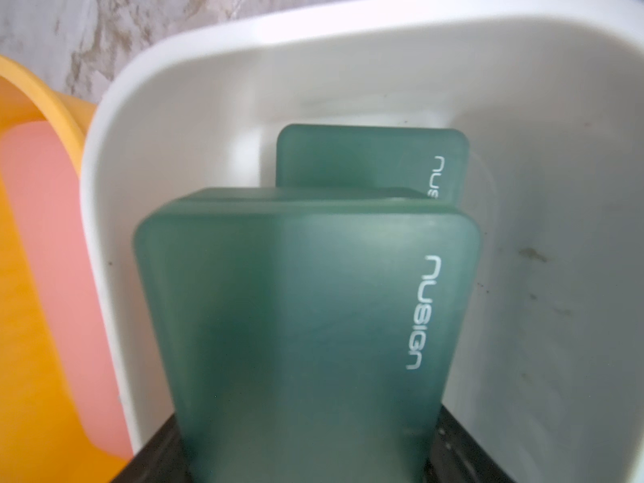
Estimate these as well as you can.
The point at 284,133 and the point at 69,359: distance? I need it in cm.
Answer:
~21.3 centimetres
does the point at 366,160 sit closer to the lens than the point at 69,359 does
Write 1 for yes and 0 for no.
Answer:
1
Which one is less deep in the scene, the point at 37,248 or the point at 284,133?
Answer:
The point at 284,133
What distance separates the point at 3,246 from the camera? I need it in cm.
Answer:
~16.9 centimetres
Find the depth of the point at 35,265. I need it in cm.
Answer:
~16.5 centimetres
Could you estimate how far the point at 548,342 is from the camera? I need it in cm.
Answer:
~10.0 centimetres
